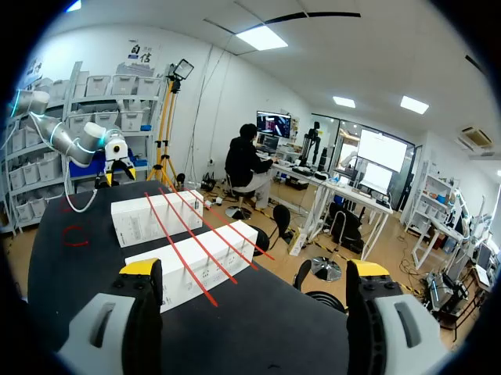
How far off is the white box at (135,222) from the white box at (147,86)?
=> 181.1 centimeters
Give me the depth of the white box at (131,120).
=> 127.2 centimeters
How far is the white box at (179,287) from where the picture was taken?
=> 23.0 centimeters
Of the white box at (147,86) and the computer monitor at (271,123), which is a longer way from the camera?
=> the computer monitor
